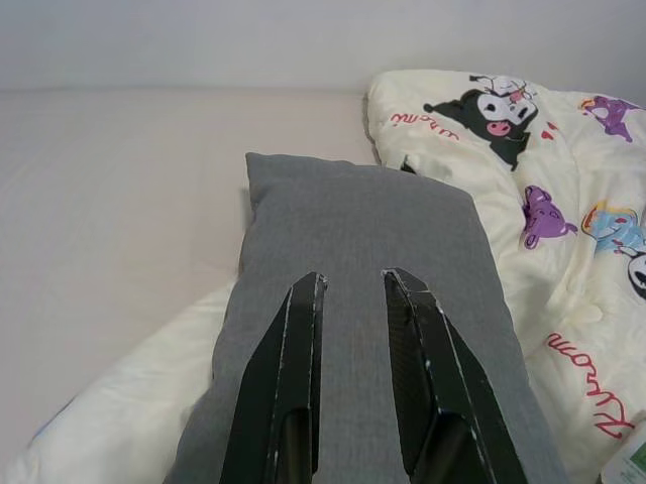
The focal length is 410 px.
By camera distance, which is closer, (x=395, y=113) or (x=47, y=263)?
(x=47, y=263)

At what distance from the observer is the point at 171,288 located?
474mm

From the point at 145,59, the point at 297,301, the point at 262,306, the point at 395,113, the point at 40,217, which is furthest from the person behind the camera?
the point at 145,59

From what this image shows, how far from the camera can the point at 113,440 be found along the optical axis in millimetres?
299

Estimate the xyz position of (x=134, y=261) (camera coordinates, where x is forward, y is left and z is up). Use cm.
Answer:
(49.6, 23.4, -2.7)

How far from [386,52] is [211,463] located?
79.5 centimetres

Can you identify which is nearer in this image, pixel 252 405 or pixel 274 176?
pixel 252 405

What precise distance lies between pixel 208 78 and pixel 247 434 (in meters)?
0.868

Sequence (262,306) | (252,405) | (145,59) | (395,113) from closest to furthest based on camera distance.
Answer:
(252,405), (262,306), (395,113), (145,59)

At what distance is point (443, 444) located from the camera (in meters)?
0.068

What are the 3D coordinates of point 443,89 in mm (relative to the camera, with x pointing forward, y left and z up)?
(789, -223, 289)

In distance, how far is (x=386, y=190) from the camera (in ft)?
1.348

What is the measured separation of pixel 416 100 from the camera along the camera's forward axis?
0.758m

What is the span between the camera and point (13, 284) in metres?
0.457

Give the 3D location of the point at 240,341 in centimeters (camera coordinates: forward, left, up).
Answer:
(29.7, 6.3, -7.4)

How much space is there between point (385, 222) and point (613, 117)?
25.33 inches

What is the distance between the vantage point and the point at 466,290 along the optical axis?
1.083ft

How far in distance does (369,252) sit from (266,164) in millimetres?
184

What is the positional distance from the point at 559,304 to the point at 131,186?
1.946 ft

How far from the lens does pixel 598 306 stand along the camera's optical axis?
0.501m

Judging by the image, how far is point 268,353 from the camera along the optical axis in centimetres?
7.8

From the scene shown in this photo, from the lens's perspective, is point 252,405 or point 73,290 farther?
point 73,290

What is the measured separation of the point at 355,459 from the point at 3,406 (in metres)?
0.334
